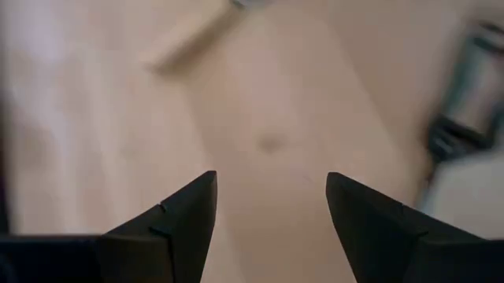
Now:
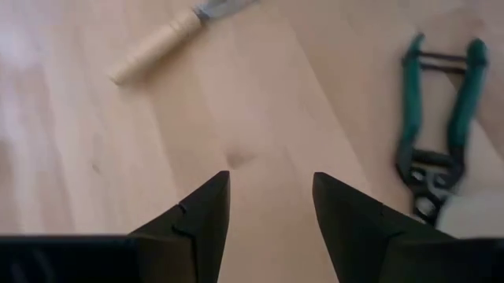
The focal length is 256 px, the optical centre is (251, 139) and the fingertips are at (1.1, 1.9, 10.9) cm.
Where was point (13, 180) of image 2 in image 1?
[49, 166]
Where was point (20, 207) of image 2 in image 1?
[56, 192]
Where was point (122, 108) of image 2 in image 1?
[156, 95]
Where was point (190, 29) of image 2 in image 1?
[223, 18]
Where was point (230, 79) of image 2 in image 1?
[262, 66]
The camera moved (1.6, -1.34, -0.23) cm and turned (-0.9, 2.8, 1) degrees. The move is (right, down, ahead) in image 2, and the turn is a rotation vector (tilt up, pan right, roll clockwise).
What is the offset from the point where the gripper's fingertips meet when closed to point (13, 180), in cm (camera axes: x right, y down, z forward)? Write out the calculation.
Same point in image 1: (49, 166)
Lens distortion: small
With the camera's turn undone = (49, 166) rotated by (0.9, -2.8, -1) degrees = (29, 167)
Shift in x = 29 − 13 = 16 px
Pixels from centre = 29 − 251 = -222 px
Depth = (focal length × move right − pixels from centre × move ahead) / shift = (256 × 1.6 − (-222) × (-0.23)) / 16 = (409.6 − 51.06) / 16 = 358.54 / 16 = 22.4 cm
Right of the camera ≈ -21.0 cm
Down from the camera ≈ 3.6 cm
Offset = (right, down, depth) − fingertips = (-21.0, 3.6, 22.4) − (1.1, 1.9, 10.9) = (-22.1, 1.7, 11.5) cm
Between the fingers? no
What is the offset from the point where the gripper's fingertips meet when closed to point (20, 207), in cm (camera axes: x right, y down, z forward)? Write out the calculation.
Same point in image 1: (56, 192)
Lens distortion: small
With the camera's turn undone = (56, 192) rotated by (0.9, -2.8, -1) degrees = (37, 193)
Shift in x = 37 − 20 = 17 px
Pixels from centre = 37 − 251 = -214 px
Depth = (focal length × move right − pixels from centre × move ahead) / shift = (256 × 1.6 − (-214) × (-0.23)) / 17 = (409.6 − 49.22) / 17 = 360.38 / 17 = 21.2 cm
Right of the camera ≈ -19.3 cm
Down from the camera ≈ 5.7 cm
Offset = (right, down, depth) − fingertips = (-19.3, 5.7, 21.2) − (1.1, 1.9, 10.9) = (-20.4, 3.8, 10.3) cm
Between the fingers? no
